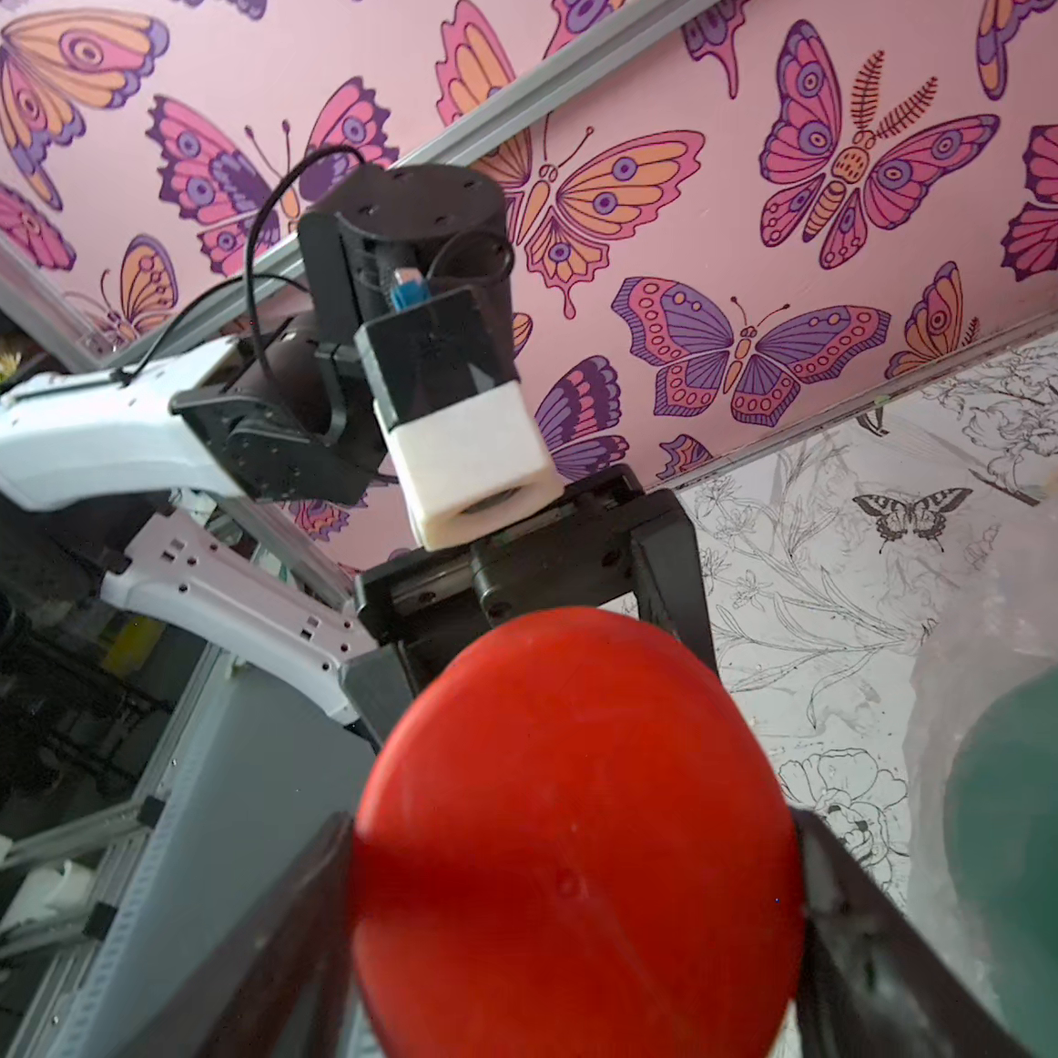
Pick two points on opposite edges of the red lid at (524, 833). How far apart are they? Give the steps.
Real span ~ 6.0 cm
Edges: (357, 833), (794, 833)
Span in the image = 794 - 357 = 437 px
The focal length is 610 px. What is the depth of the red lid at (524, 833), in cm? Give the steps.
Depth = focal length * real span / span in the image = 610 * 6.0 / 437 = 8.4 cm
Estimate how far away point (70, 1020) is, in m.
0.623
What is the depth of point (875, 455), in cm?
59.1
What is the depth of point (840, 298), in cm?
64.5
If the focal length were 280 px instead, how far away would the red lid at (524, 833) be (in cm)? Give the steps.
Depth = focal length * real span / span in the image = 280 * 6.0 / 437 = 3.8 cm
